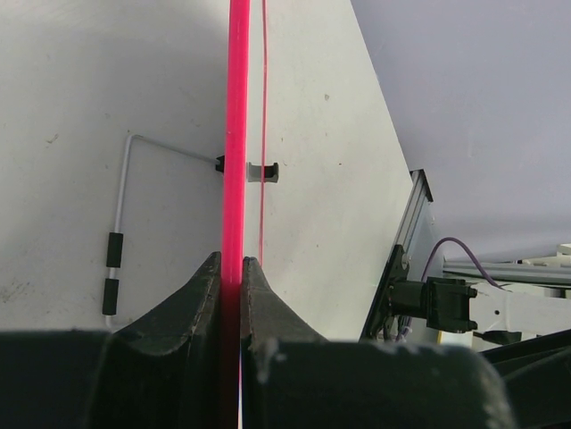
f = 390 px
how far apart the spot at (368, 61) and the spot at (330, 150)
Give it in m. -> Around 0.216 m.
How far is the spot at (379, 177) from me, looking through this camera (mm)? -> 694 mm, roughly.
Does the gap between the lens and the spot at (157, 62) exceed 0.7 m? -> no
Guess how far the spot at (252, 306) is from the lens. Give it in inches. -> I'd estimate 3.7 in.
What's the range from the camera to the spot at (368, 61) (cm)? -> I'd estimate 66.8 cm.
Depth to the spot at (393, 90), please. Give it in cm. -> Its depth is about 75.8 cm.
